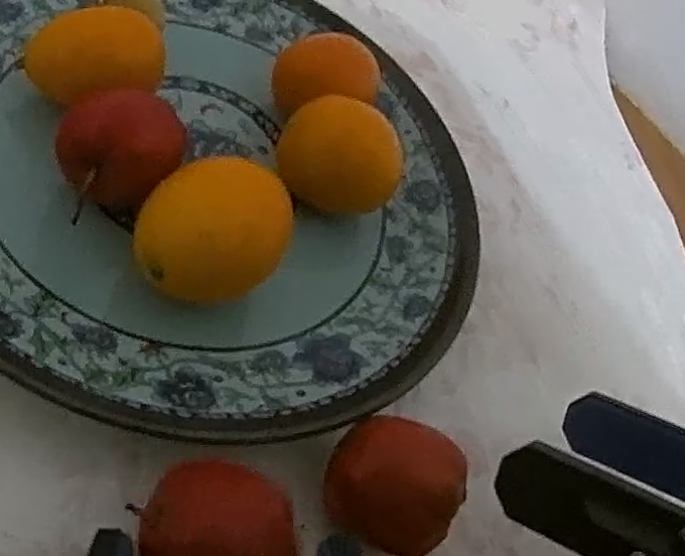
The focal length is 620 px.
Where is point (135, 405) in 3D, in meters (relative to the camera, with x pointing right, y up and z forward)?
(-0.042, -0.026, 0.120)

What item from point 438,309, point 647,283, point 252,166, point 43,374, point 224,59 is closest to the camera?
point 43,374

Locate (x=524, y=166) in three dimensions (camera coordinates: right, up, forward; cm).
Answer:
(8.1, 5.1, 26.2)

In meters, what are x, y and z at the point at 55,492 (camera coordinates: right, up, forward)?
(-0.061, -0.045, 0.117)

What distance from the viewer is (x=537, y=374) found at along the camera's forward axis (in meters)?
0.204

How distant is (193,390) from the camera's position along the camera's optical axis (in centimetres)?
13.3

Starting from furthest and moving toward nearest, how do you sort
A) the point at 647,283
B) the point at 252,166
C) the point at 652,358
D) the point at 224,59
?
the point at 647,283
the point at 652,358
the point at 224,59
the point at 252,166

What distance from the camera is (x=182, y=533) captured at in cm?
9.8

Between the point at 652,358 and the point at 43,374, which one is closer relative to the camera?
the point at 43,374

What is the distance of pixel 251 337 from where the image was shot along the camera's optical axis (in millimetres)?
152

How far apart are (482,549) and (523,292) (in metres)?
0.095

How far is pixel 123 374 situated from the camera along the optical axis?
0.417ft

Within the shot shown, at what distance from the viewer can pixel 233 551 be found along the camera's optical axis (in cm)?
9.9

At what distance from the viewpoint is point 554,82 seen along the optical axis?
12.85 inches

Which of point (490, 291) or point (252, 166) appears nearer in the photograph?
point (252, 166)

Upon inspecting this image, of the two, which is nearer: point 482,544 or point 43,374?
point 43,374

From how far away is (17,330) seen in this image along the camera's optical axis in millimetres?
119

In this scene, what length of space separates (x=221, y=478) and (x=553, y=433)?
13.0 centimetres

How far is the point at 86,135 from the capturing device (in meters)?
0.133

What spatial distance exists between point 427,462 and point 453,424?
47mm

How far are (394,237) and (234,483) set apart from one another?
105mm
